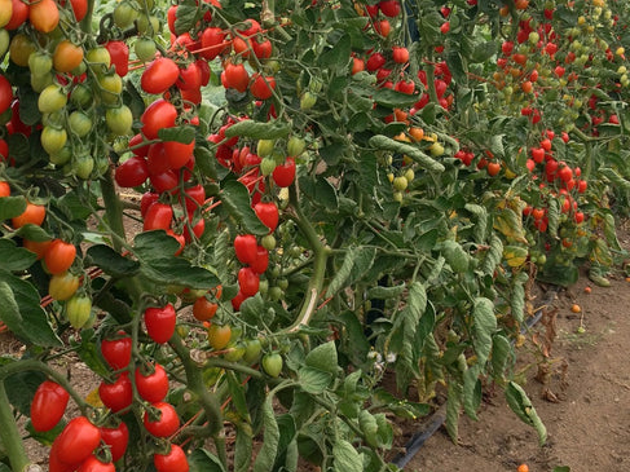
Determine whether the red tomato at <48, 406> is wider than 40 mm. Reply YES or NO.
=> NO
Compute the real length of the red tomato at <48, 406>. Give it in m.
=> 0.041 m
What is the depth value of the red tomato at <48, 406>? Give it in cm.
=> 92.8 cm
